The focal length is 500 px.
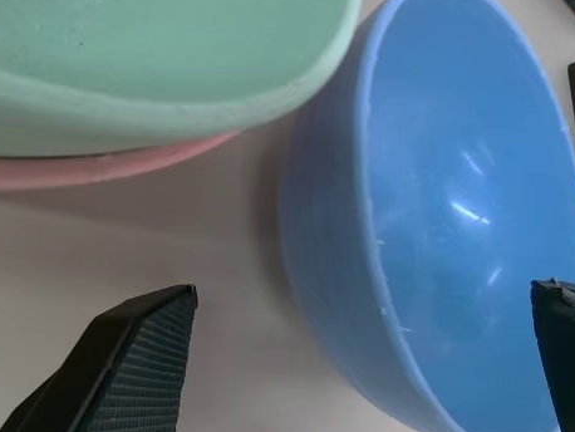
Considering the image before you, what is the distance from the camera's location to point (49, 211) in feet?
0.359

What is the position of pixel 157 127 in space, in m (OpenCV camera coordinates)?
(-0.017, -0.011, 0.065)

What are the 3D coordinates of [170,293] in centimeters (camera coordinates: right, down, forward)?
(-2.2, 1.4, 9.2)

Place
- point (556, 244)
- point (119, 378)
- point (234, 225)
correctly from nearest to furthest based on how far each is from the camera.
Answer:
point (119, 378)
point (234, 225)
point (556, 244)

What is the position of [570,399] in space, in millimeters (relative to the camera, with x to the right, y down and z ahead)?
(48, 31, 79)

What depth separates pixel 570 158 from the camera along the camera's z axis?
7.54 inches

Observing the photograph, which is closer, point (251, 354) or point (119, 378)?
point (119, 378)

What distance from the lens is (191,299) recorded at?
9.8 centimetres

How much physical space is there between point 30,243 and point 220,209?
0.156 feet

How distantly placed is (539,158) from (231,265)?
0.139 m

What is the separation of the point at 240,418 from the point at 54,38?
102 mm

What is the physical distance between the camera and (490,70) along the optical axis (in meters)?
0.184

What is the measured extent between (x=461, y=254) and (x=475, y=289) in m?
0.016

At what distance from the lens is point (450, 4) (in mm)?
150

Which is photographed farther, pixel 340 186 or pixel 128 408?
pixel 340 186

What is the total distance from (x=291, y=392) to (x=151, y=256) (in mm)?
59

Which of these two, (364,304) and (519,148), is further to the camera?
(519,148)

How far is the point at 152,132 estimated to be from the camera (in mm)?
66

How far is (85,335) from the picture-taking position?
0.241 feet

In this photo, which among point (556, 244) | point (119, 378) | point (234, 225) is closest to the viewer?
point (119, 378)

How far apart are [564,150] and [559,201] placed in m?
0.021

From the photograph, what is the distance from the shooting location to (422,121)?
196 millimetres

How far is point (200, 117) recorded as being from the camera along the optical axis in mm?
69
